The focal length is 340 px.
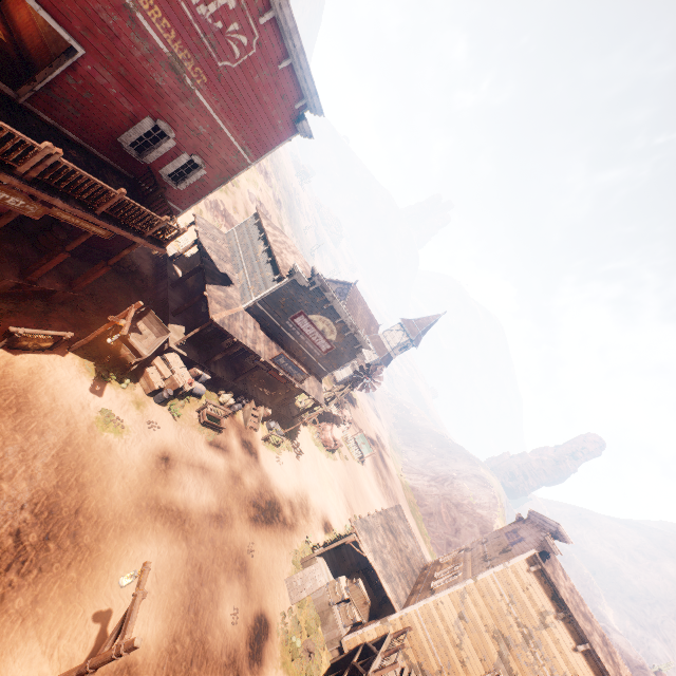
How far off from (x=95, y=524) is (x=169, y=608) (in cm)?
366

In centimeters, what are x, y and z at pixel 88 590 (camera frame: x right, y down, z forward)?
(-674, 682, 912)

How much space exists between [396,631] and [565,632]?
7.22m

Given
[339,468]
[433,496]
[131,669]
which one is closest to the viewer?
[131,669]

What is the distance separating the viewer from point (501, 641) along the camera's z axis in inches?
581

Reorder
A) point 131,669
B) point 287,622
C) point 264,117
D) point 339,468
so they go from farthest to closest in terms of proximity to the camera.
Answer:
point 339,468, point 287,622, point 264,117, point 131,669

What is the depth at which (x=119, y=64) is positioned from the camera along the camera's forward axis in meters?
9.71

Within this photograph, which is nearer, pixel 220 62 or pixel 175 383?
pixel 220 62

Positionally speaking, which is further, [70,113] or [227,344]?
[227,344]

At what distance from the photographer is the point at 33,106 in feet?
31.3

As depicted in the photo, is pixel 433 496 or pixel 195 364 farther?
pixel 433 496

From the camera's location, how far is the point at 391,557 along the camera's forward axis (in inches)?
787

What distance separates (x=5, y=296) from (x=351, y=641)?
20828 millimetres

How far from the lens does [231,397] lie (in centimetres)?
2142

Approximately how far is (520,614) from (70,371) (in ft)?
68.6

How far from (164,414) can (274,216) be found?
5209 centimetres

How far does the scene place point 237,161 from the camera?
49.5 ft

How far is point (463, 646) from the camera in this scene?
15.1 metres

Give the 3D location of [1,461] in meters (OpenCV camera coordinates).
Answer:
(-8.89, 3.25, 8.93)

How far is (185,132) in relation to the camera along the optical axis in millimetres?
12609

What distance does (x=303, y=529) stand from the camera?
68.2ft

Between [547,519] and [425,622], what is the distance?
848 cm

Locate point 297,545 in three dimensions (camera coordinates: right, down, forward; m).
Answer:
(-2.32, 11.82, 19.25)
